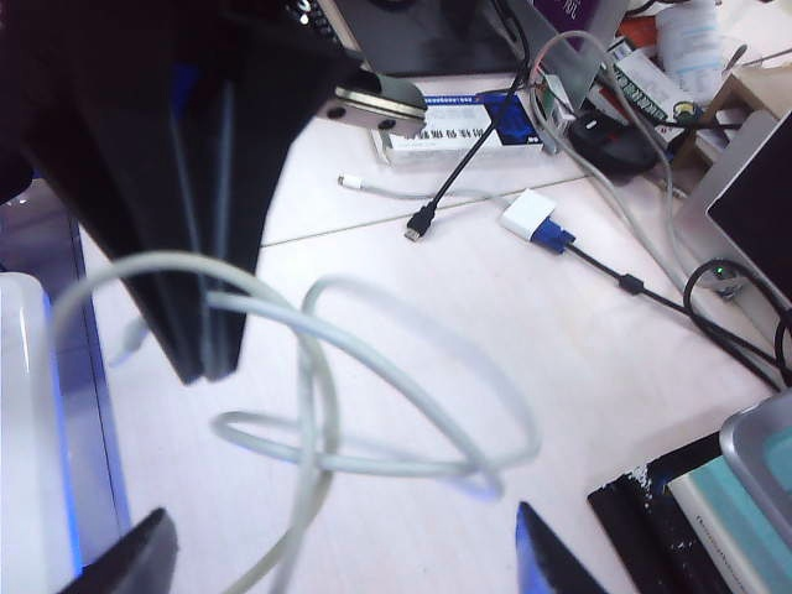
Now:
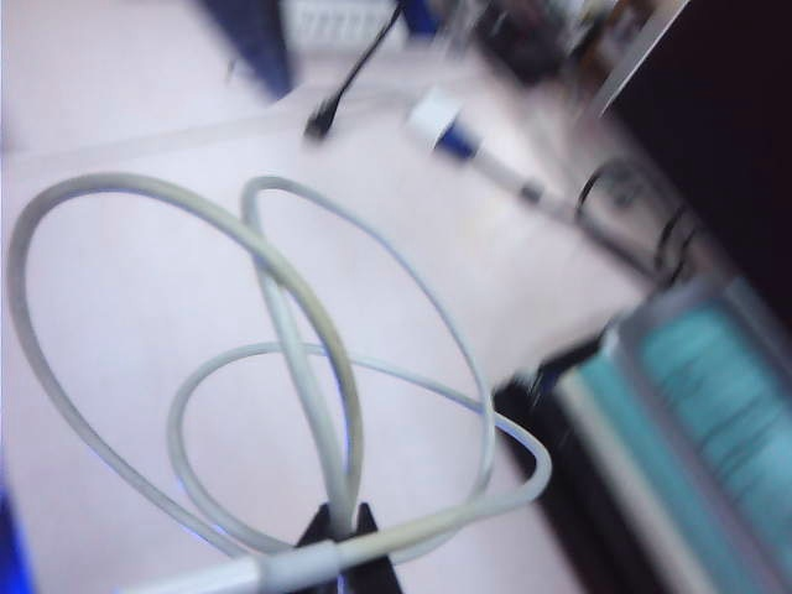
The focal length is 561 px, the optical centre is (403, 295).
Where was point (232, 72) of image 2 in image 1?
[341, 185]
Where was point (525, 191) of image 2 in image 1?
[623, 284]
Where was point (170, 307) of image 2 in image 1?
[284, 397]
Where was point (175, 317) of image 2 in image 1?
[289, 407]
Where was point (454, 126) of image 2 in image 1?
[546, 226]
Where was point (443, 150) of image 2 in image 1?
[537, 247]
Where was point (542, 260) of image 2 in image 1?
[646, 354]
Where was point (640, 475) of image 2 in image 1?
[771, 590]
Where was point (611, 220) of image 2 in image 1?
[719, 318]
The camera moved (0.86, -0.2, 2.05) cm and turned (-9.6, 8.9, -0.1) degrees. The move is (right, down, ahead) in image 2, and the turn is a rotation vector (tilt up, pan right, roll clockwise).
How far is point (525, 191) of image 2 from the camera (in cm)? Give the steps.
Match in image 1: (623, 284)
Lens distortion: small
With the camera's turn undone = (623, 284) rotated by (9.6, -8.9, 0.1) degrees = (530, 192)
Disparity in x = 530 - 525 = 5 px, too small to triangulate
Estimated depth ≈ 59.7 cm
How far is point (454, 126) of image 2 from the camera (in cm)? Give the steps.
Match in image 1: (546, 226)
Lens distortion: small
With the camera's turn undone = (546, 226) rotated by (9.6, -8.9, 0.1) degrees = (459, 131)
Disparity in x = 459 - 454 = 5 px, too small to triangulate
Estimated depth ≈ 59.8 cm
